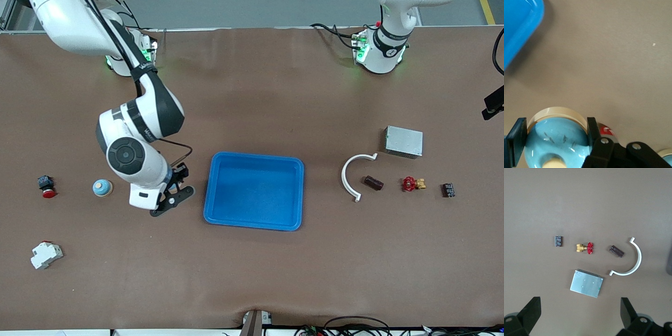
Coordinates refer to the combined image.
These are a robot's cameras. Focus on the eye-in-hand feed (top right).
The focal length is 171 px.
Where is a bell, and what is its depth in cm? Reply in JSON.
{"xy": [555, 139], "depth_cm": 13.3}
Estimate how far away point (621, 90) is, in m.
0.322
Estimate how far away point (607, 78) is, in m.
0.317
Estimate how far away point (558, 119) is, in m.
0.145
